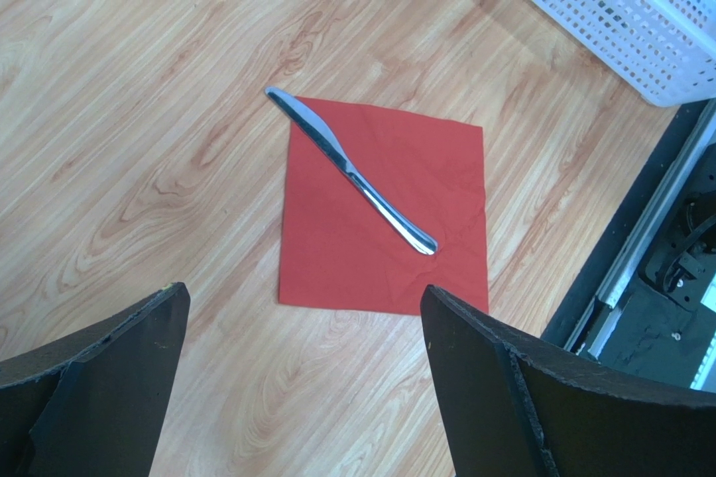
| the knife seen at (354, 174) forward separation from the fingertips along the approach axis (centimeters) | 23.5 |
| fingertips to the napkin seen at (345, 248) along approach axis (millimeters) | 172 |
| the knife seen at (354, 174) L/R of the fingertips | right |
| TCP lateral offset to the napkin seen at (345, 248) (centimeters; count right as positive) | 3.5 |
